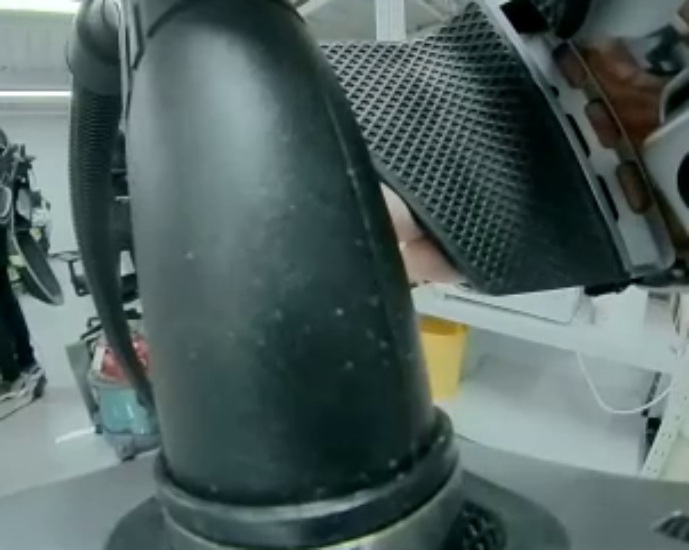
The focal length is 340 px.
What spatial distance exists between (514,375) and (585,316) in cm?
58.8

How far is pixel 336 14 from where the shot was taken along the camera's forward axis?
1386mm

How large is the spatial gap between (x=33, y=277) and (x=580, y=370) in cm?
264.2

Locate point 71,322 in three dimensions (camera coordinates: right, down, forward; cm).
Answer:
(-222.7, 41.5, 236.5)

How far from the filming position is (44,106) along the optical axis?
13.559 ft

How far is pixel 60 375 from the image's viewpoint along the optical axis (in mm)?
1622

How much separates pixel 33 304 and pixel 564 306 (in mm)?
4159

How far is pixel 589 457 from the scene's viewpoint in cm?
94.6

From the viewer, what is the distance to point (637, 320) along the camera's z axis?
2.691 feet

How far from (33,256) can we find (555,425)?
2456 mm

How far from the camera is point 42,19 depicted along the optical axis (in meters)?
2.168

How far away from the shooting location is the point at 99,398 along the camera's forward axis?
3.561ft

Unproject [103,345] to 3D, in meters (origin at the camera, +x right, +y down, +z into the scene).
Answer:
(-0.906, 0.277, 1.131)

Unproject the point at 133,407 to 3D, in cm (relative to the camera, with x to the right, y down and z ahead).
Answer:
(-78.9, 50.8, 113.4)

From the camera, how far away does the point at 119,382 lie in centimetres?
107.4

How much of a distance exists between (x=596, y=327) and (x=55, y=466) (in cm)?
193.0

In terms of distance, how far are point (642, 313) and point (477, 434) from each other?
0.657m

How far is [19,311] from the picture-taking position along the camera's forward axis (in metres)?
1.462
